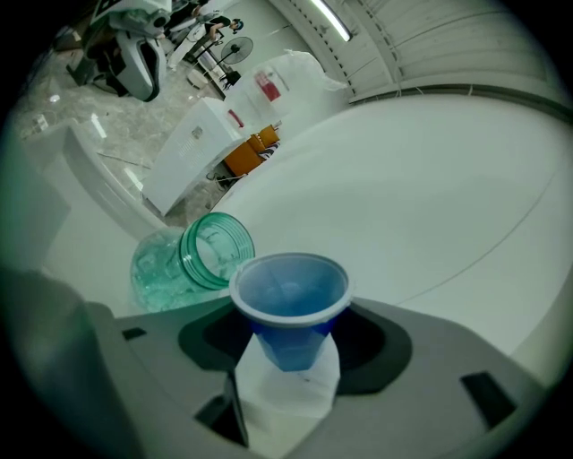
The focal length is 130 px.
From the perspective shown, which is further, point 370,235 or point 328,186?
point 328,186

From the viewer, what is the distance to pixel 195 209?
1.15 metres

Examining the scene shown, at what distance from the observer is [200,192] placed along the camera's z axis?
1.25m

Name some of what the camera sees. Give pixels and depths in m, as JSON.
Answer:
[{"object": "jar", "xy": [193, 261], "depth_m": 0.089}, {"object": "cup", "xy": [289, 299], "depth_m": 0.103}]

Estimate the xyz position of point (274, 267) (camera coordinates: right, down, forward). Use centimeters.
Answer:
(-1.3, 3.2, 10.4)

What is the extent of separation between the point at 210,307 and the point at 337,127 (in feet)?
4.17

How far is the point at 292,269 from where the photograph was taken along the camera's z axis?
105mm

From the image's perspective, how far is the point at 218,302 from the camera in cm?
6.8

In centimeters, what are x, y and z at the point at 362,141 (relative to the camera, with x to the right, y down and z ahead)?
(27.5, -33.1, 43.4)

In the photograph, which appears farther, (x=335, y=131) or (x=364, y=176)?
(x=335, y=131)

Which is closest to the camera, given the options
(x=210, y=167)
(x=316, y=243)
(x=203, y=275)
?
(x=203, y=275)

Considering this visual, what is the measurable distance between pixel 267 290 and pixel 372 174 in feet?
0.97

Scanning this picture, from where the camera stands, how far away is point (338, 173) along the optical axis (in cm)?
33.8

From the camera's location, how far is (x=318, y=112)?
104.49 inches

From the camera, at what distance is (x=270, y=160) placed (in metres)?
1.32

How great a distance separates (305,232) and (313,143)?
848 mm

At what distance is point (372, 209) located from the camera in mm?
193

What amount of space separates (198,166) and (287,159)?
1.874 ft
